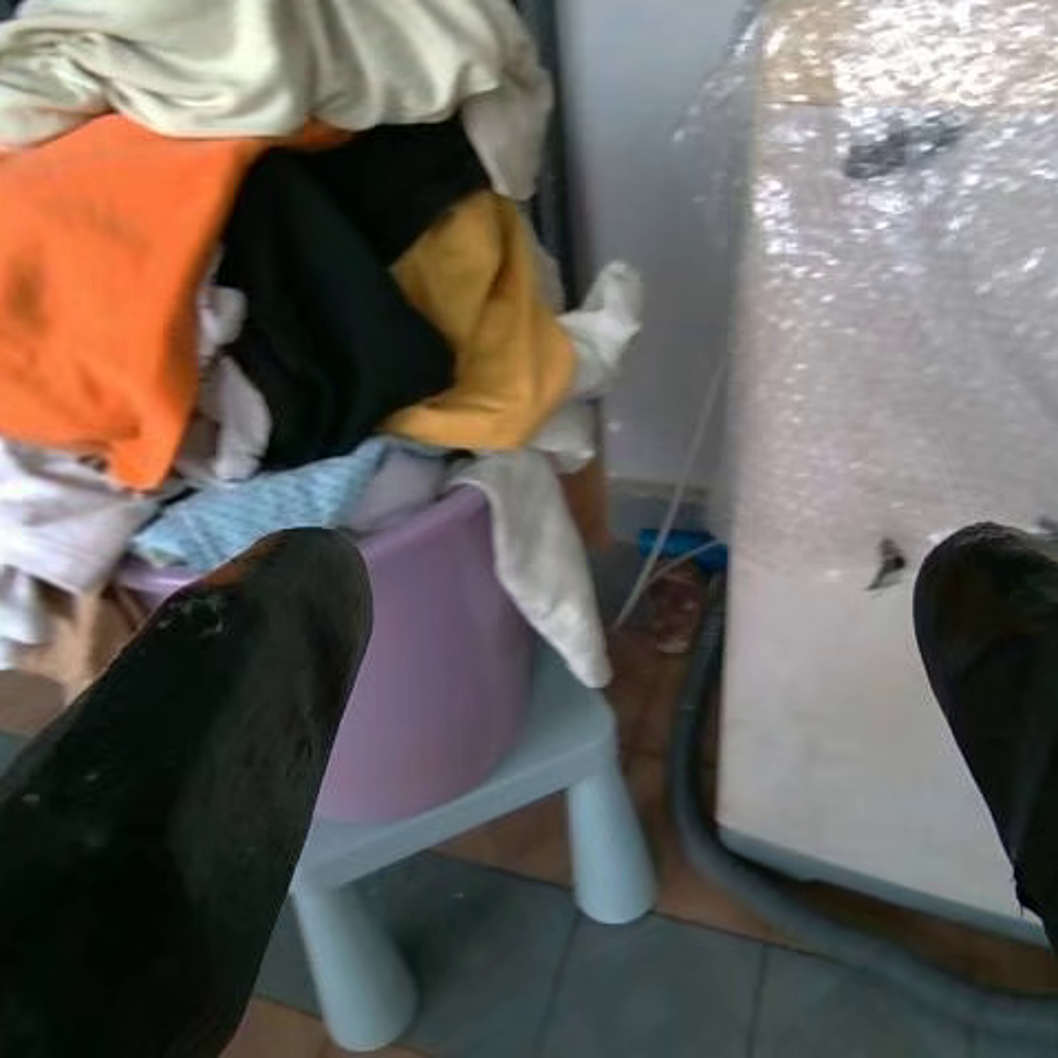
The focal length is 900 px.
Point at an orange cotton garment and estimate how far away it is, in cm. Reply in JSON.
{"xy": [45, 265], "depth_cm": 39.4}
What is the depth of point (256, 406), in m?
0.448
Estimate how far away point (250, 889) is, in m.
0.070
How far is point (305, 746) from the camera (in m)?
0.082
